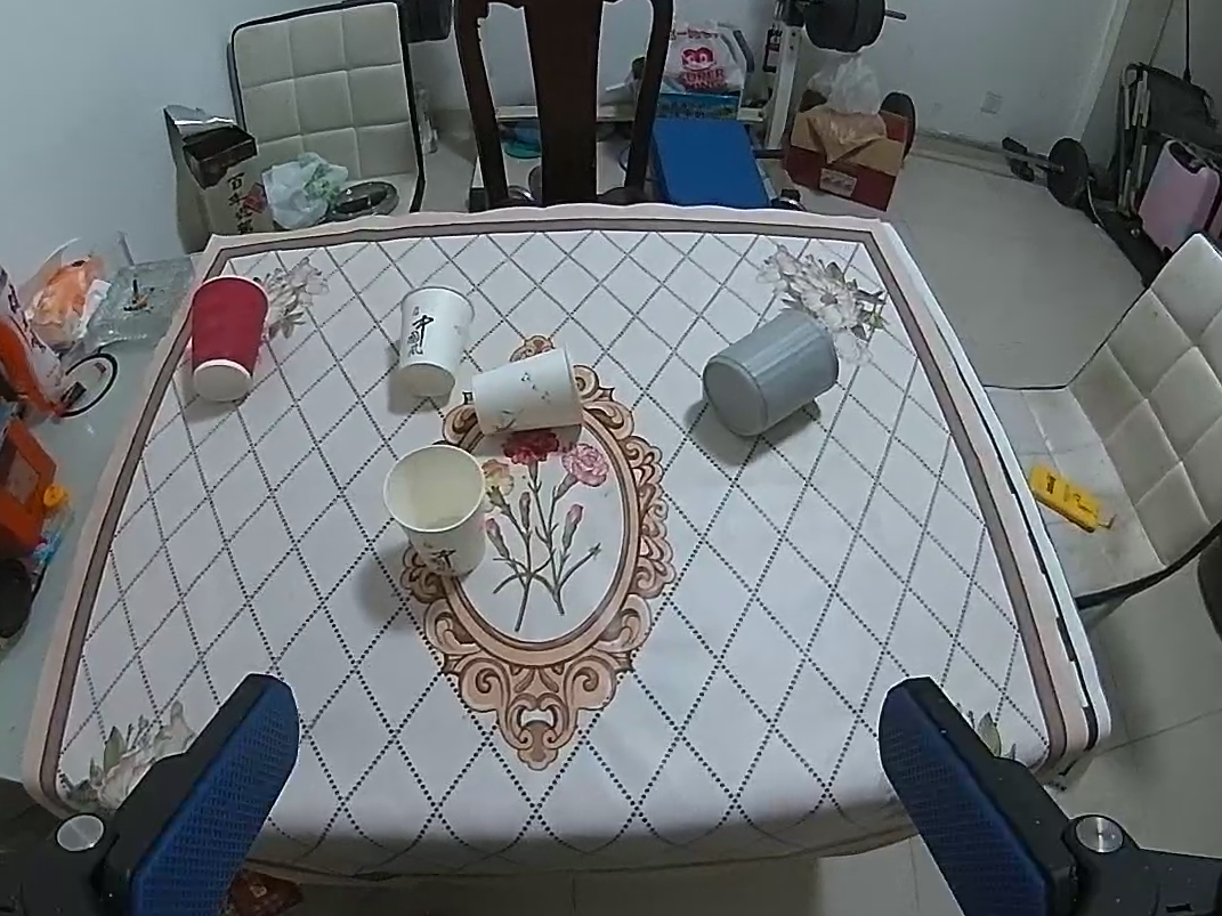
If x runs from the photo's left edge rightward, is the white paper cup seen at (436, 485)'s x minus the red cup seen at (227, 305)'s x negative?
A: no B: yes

A: no

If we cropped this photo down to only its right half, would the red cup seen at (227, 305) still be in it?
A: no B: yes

A: no

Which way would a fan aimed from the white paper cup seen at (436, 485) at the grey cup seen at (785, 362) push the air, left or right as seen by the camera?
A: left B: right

B: right

